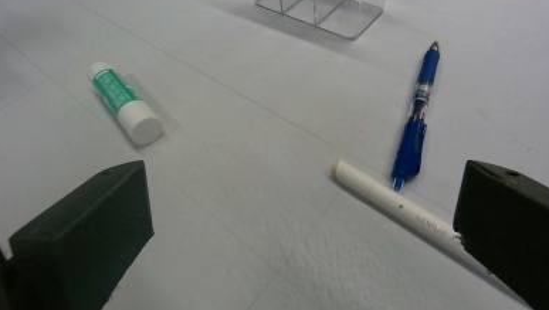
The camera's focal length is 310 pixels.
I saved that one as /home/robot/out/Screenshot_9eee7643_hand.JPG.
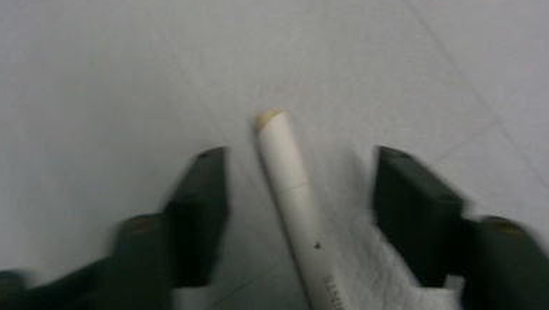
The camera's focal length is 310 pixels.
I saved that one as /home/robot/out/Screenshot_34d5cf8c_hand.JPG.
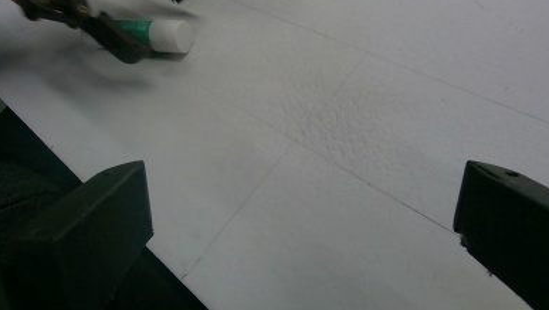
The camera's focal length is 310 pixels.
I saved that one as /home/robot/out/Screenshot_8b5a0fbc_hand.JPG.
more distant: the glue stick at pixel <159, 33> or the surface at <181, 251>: glue stick at pixel <159, 33>
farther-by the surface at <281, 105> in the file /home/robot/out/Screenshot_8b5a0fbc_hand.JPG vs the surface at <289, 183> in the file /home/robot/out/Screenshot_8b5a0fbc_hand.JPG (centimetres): 3
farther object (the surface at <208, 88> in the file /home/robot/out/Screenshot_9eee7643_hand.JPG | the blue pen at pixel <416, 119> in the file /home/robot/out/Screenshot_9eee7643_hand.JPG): surface at <208, 88> in the file /home/robot/out/Screenshot_9eee7643_hand.JPG
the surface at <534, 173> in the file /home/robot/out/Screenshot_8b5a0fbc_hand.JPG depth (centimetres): 17
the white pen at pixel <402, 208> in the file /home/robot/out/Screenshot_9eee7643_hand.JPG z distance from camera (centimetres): 18
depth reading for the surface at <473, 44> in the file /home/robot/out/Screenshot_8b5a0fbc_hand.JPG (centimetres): 22
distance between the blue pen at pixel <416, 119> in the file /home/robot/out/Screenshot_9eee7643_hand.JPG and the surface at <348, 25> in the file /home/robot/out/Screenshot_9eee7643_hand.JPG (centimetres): 12
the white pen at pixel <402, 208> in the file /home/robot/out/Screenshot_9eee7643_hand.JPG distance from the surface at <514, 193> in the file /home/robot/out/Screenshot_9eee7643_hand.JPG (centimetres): 12
